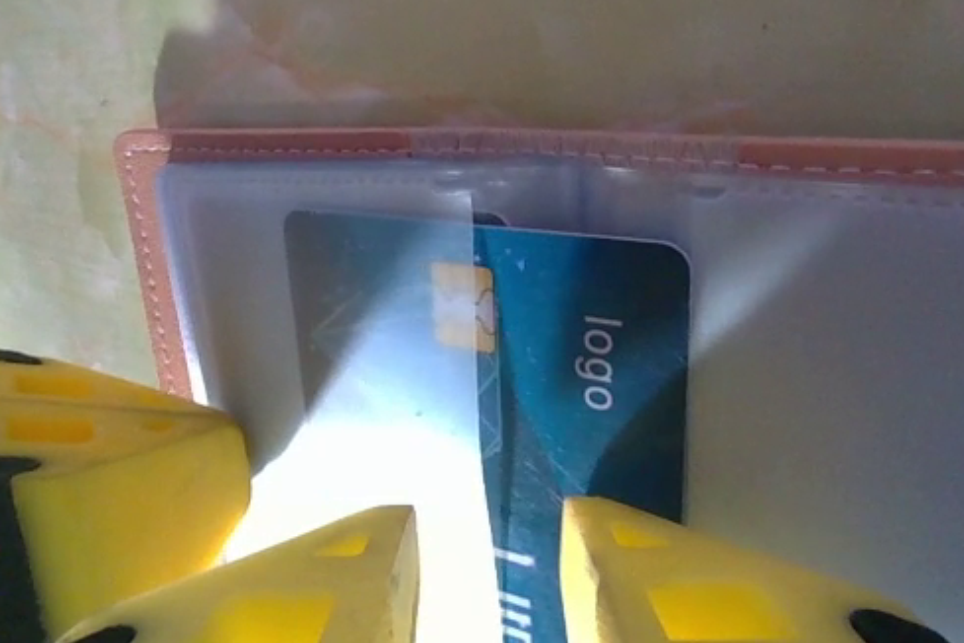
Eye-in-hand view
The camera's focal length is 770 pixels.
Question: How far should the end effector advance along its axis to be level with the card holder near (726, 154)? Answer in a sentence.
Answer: The forward offset of the card holder near (726, 154) from the gripper's fingertips along the gripper's axis is 1 cm.

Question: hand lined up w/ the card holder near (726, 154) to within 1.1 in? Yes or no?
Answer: no

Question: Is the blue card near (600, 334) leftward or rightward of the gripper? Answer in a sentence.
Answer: To center on the blue card near (600, 334), the arm must translate right.

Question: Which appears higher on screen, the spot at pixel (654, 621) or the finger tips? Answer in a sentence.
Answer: The finger tips are higher in the camera image.

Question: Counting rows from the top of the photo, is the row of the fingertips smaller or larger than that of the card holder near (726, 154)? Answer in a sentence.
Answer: The row number is larger for the fingertips.

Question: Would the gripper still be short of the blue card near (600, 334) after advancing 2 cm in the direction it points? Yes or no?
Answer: no

